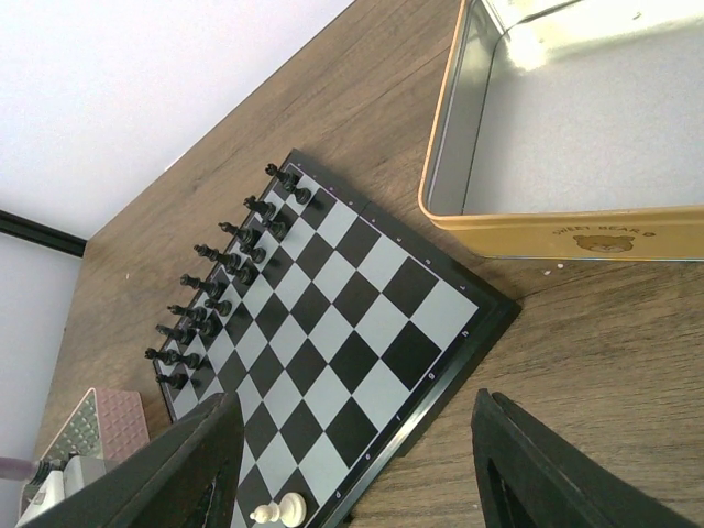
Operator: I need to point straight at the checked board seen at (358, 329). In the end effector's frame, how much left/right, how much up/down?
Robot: Right by 0.2 cm and down by 9.5 cm
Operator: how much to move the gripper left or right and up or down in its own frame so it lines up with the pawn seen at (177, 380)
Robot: Left by 17.1 cm and down by 20.5 cm
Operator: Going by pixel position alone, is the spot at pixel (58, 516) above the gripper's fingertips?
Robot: No
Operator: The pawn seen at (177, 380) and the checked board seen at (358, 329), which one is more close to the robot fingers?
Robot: The checked board
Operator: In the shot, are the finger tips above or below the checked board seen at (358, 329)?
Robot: Below
